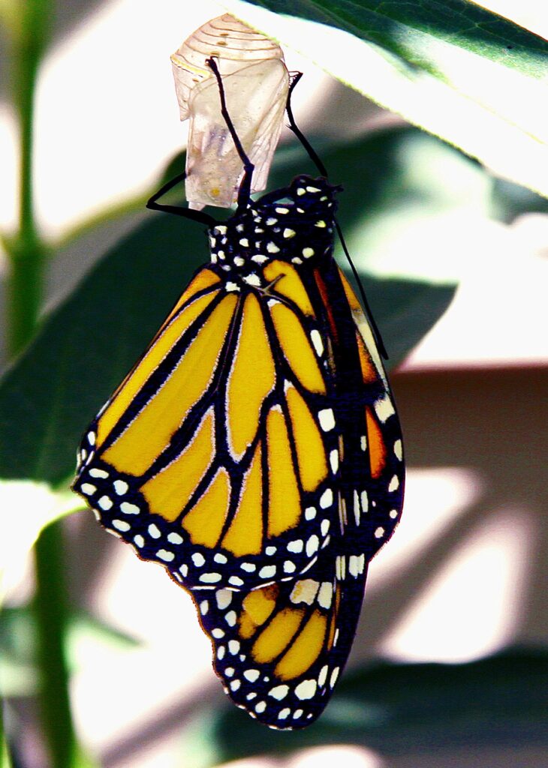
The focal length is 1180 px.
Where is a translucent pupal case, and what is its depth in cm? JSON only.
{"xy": [244, 106], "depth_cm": 10.7}
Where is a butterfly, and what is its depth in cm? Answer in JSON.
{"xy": [257, 452], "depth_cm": 13.1}
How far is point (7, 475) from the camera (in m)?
0.143
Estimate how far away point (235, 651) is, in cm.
13.6
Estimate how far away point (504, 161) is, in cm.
8.3
